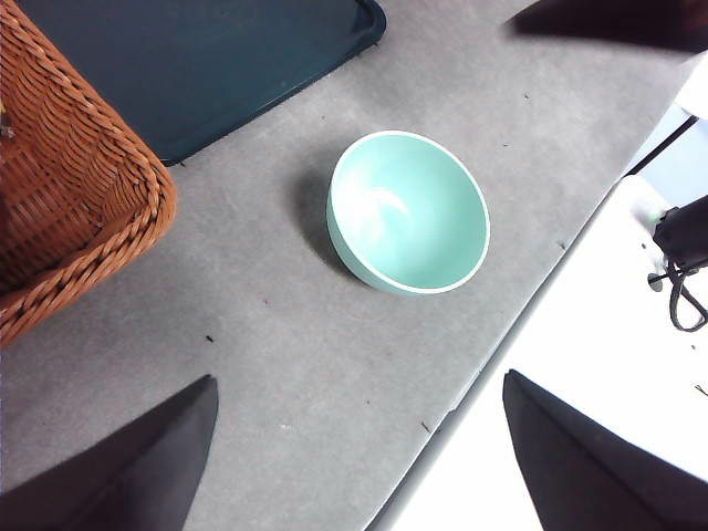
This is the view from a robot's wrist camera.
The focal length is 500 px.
Across, is the bowl bigger than 5 cm?
[A] No
[B] Yes
Answer: B
Let me know the depth of the bowl.
[A] 40.0 cm
[B] 115.7 cm
[C] 68.0 cm
Answer: A
